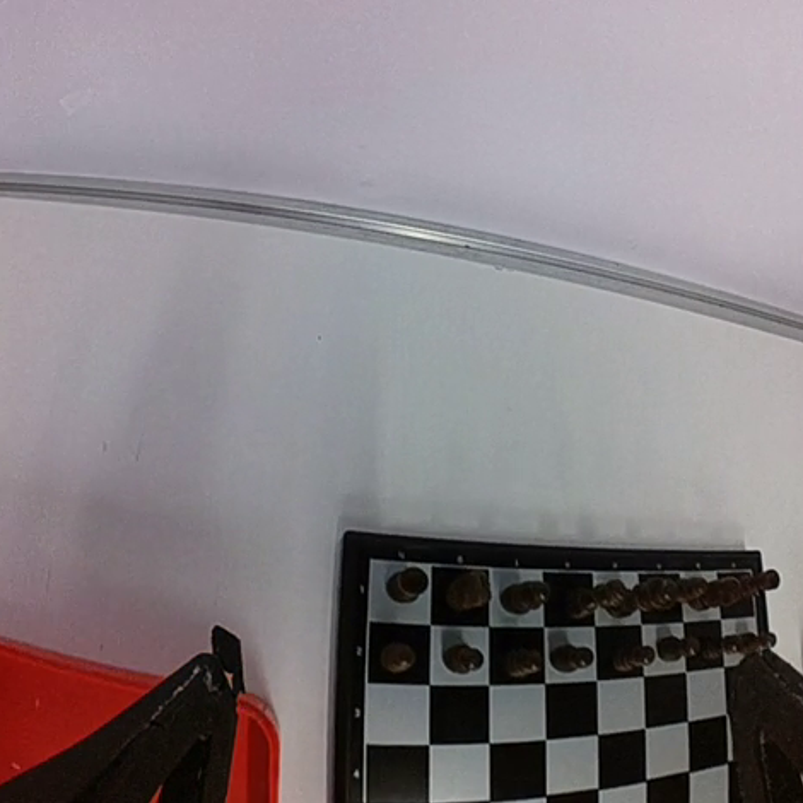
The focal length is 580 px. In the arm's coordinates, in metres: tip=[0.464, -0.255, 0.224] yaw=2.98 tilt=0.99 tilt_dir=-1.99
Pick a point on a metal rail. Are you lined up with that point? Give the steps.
Metal rail: pixel (293, 214)
Spot straight below the gripper: (337, 682)
Error right in the image ≈ -0.068 m
Error up in the image ≈ 0.315 m
Image right, in the arm's axes = (cos(yaw), sin(yaw)) = (cos(2.98), sin(2.98)) = (-0.987, 0.161)
Image up, in the arm's axes = (-sin(yaw), cos(yaw)) = (-0.161, -0.987)
Move = error right × image right + error up × image up = -0.068 × (-0.987, 0.161) + 0.315 × (-0.161, -0.987) = (0.016, -0.322) m
New position = tip + move = (0.464, -0.255) + (0.016, -0.322) = (0.480, -0.577) m
Distance to move = √(0.016² + (-0.322)²) = 0.322 m
Lined up (within 0.02 m)? 0.322 ≥ 0.02, so no
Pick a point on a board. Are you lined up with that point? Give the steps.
Board: pixel (597, 740)
Spot straight below the gripper: (337, 682)
Error right in the image ≈ 0.141 m
Error up in the image ≈ -0.032 m
Image right, in the arm's axes = (cos(yaw), sin(yaw)) = (cos(2.98), sin(2.98)) = (-0.987, 0.161)
Image up, in the arm's axes = (-sin(yaw), cos(yaw)) = (-0.161, -0.987)
Move = error right × image right + error up × image up = 0.141 × (-0.987, 0.161) + (-0.032) × (-0.161, -0.987) = (-0.134, 0.054) m
New position = tip + move = (0.464, -0.255) + (-0.134, 0.054) = (0.330, -0.201) m
Distance to move = √((-0.134)² + 0.054²) = 0.144 m
Lined up (within 0.02 m)? 0.144 ≥ 0.02, so no
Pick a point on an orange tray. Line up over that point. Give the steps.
Orange tray: pixel (28, 701)
Spot straight below the gripper: (337, 682)
Error right in the image ≈ -0.163 m
Error up in the image ≈ -0.039 m
Image right, in the arm's axes = (cos(yaw), sin(yaw)) = (cos(2.98), sin(2.98)) = (-0.987, 0.161)
Image up, in the arm's axes = (-sin(yaw), cos(yaw)) = (-0.161, -0.987)
Move = error right × image right + error up × image up = -0.163 × (-0.987, 0.161) + (-0.039) × (-0.161, -0.987) = (0.167, 0.012) m
New position = tip + move = (0.464, -0.255) + (0.167, 0.012) = (0.631, -0.243) m
Distance to move = √(0.167² + 0.012²) = 0.167 m
Lined up already (within 0.02 m)? 0.167 ≥ 0.02, so no
